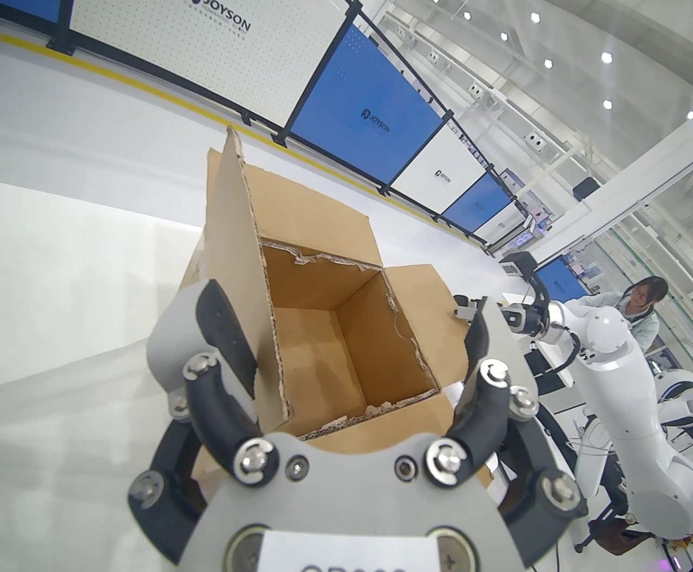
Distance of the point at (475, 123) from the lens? 6.63 metres.
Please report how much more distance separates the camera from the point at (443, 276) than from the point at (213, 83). 1.30 metres.
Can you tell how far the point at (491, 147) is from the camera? 6.85 metres.
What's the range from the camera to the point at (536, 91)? 6.82 metres.
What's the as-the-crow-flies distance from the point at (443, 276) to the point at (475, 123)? 5.90 metres.
